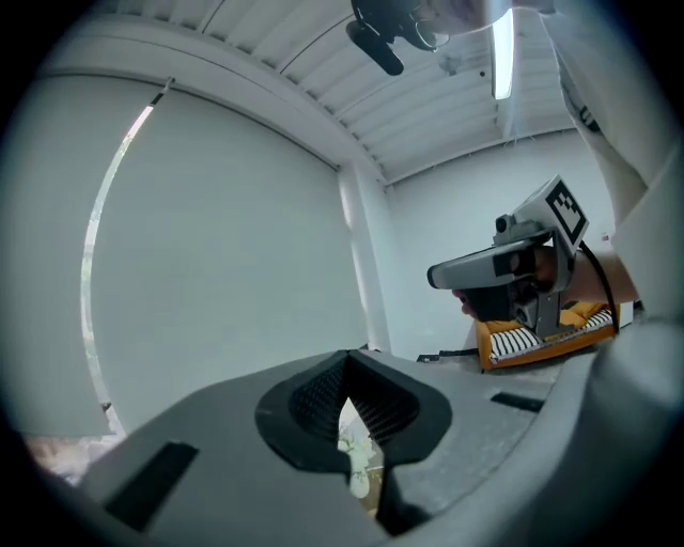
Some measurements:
pixel column 261, row 184 camera distance (millimeters) = 1079
pixel column 348, row 213 camera distance (millimeters) = 1873
pixel column 264, row 162 camera distance (millimeters) = 1133
